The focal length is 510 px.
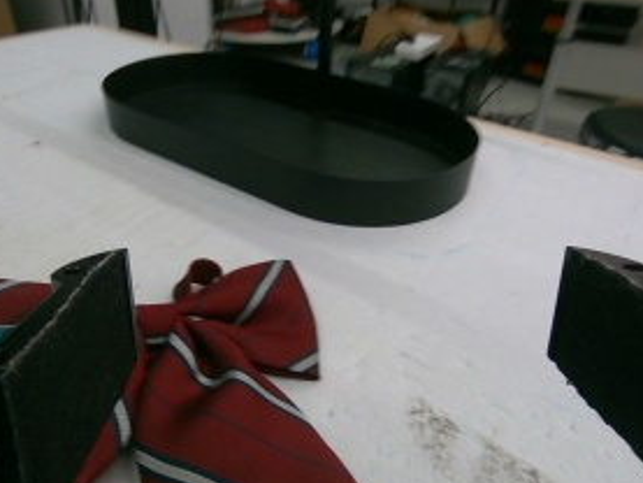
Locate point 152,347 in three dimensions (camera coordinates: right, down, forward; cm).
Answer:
(-6.5, 4.1, 19.0)

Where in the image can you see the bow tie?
[217, 384]

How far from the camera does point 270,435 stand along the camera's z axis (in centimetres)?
16.4

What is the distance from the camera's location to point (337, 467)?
16.2 cm

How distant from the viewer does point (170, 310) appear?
19.4 cm

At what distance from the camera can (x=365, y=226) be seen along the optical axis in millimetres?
291

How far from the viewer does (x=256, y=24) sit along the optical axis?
9.067ft

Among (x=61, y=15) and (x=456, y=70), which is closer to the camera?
(x=456, y=70)

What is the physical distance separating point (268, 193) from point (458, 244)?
113 millimetres

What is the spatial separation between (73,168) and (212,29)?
99.64 inches

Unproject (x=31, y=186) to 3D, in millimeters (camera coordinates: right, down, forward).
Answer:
(-182, -34, 305)

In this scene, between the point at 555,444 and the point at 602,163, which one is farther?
the point at 602,163

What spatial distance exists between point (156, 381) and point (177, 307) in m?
0.033

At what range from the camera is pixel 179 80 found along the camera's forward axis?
17.99 inches

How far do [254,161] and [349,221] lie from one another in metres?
0.066

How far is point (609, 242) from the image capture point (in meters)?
0.296

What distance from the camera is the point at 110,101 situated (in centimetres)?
35.3

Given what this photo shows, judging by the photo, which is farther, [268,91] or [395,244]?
[268,91]
